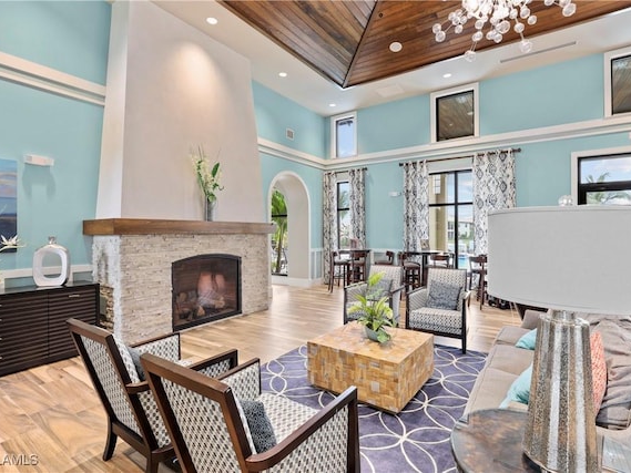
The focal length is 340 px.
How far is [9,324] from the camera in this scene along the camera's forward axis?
135 inches

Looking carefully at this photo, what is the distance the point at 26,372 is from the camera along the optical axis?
3485 mm

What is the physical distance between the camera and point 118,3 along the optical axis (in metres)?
4.55

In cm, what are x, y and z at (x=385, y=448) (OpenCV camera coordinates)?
(46, 140, 225)

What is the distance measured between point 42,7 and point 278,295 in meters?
5.85

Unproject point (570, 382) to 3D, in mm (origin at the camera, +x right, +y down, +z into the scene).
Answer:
(734, 421, 979)

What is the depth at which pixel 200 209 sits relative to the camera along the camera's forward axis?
5108 millimetres

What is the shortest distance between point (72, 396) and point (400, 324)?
3991mm

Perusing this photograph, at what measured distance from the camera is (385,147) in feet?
27.6

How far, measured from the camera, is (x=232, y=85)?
5744mm

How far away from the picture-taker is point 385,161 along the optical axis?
841 cm

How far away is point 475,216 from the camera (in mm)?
7081

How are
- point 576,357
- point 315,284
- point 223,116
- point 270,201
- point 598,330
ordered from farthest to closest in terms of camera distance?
point 315,284 → point 270,201 → point 223,116 → point 598,330 → point 576,357

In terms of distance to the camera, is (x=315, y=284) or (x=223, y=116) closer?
(x=223, y=116)

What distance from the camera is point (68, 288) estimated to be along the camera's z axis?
3848 mm

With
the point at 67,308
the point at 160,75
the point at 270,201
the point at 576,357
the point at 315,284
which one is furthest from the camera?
the point at 315,284

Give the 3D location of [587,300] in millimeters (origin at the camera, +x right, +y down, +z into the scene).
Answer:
(658, 156, 823)

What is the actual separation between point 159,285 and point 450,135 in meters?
6.62

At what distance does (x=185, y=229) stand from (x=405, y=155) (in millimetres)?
5511

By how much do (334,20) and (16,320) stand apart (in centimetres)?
551

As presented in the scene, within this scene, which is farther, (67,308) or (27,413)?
(67,308)

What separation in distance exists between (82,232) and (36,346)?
58.1 inches

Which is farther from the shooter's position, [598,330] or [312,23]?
[312,23]
